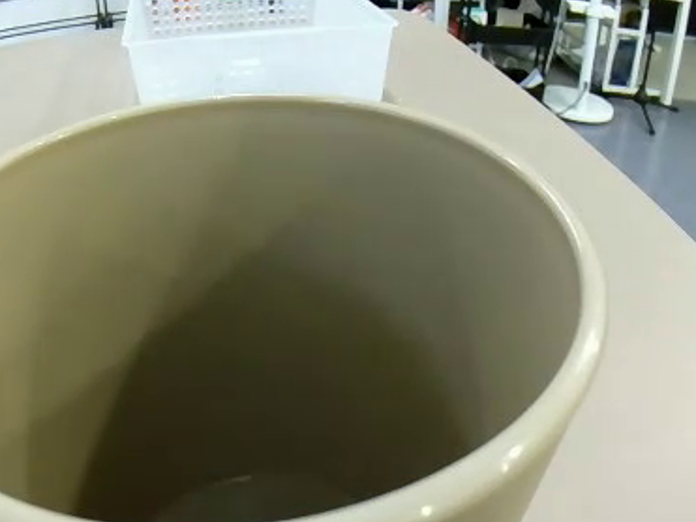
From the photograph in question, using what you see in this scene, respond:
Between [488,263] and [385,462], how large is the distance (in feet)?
0.197

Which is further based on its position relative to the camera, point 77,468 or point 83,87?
point 83,87

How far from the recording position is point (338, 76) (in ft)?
1.738

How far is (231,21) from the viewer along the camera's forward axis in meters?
0.733

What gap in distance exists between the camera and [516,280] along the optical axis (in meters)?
0.103

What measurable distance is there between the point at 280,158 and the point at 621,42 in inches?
134.27

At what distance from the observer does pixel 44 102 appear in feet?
1.905

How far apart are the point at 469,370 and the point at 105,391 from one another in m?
0.073

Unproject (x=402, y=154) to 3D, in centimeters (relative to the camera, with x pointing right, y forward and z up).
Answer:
(1.0, 11.9, 1.9)

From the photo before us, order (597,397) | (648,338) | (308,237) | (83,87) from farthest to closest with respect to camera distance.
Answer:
(83,87), (648,338), (597,397), (308,237)

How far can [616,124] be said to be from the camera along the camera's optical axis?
9.494 feet

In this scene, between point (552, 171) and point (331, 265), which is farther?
point (552, 171)

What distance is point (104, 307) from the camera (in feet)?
0.408

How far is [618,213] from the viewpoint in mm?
434

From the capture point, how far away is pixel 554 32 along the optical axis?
8.841ft

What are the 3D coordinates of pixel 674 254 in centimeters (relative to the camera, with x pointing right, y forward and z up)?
(20.7, 39.6, 0.8)

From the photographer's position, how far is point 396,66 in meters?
0.658

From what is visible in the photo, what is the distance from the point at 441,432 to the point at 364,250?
39 mm

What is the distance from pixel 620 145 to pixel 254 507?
284.9cm

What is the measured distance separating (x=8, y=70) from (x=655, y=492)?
0.731m

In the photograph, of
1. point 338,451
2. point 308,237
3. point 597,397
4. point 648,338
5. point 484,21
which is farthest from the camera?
point 484,21

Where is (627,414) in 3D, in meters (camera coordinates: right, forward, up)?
(0.127, 0.283, -0.065)

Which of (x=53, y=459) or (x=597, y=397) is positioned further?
(x=597, y=397)
